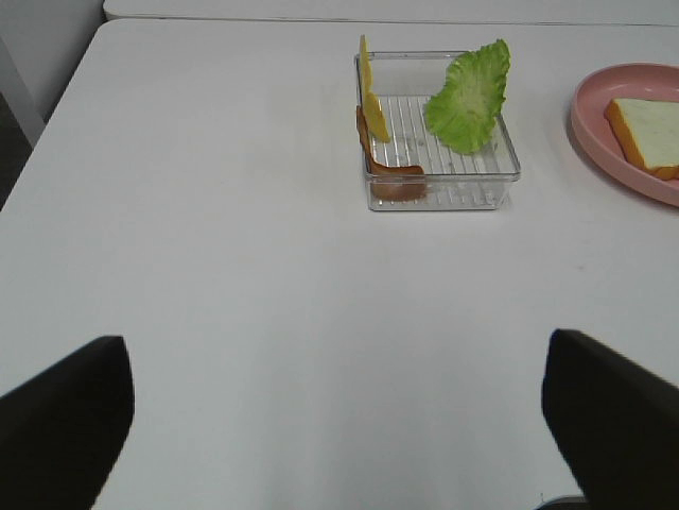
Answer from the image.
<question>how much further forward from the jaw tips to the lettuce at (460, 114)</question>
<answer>41.7 cm.</answer>
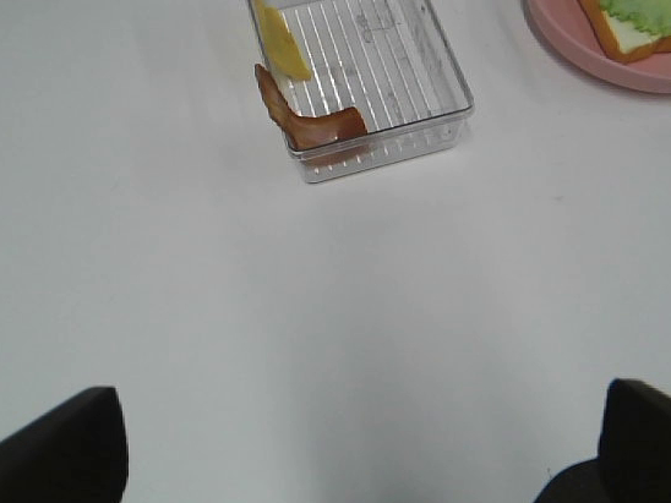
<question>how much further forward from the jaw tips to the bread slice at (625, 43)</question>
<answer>38.5 cm.</answer>
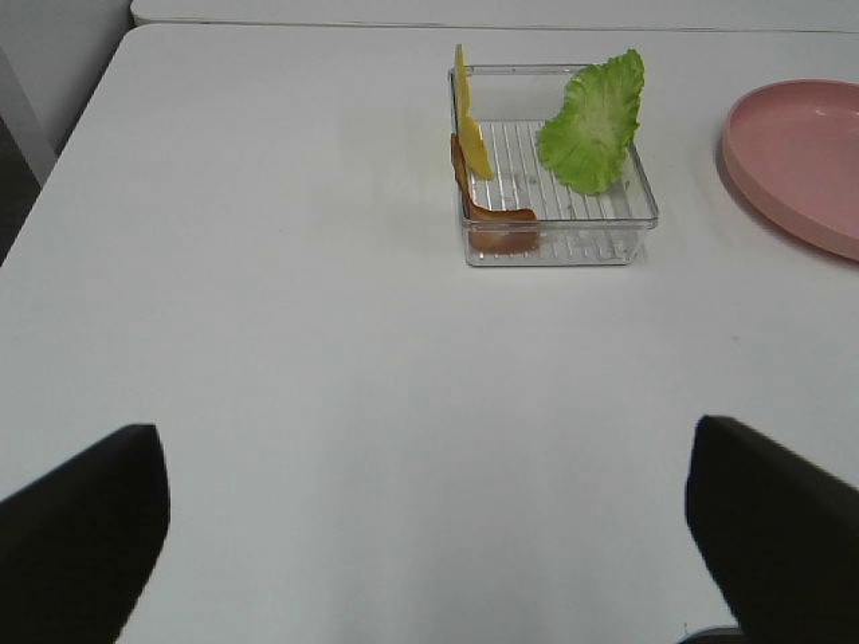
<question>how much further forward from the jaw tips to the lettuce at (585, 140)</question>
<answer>41.8 cm.</answer>
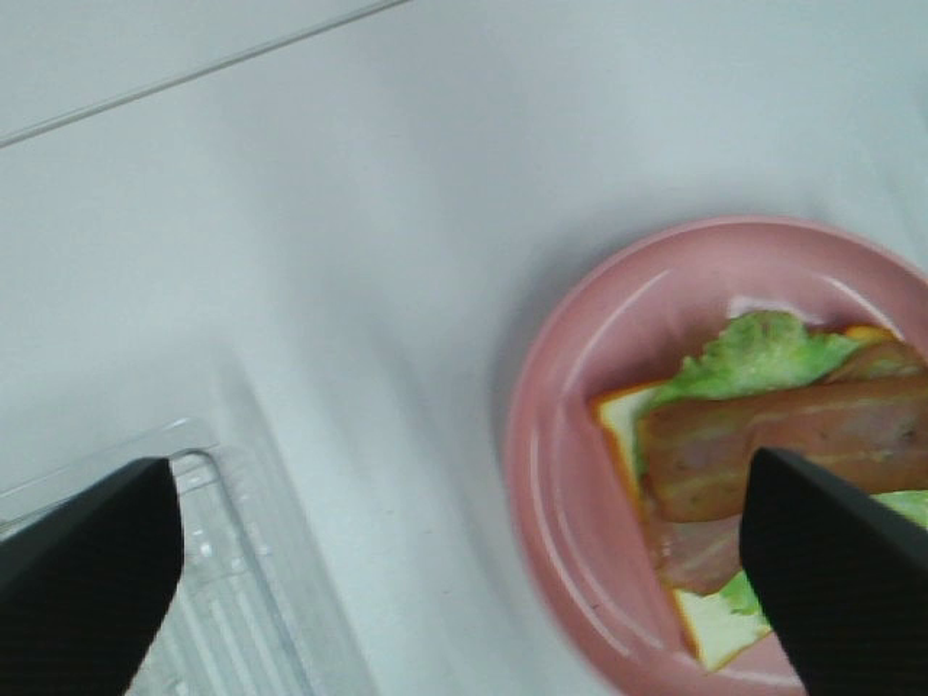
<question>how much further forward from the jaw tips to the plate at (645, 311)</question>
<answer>18.2 cm.</answer>
